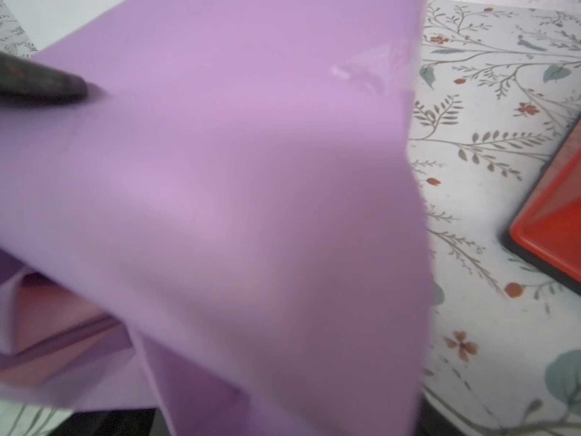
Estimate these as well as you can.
how far from the red tape dispenser are the gripper tips right now
0.131 m

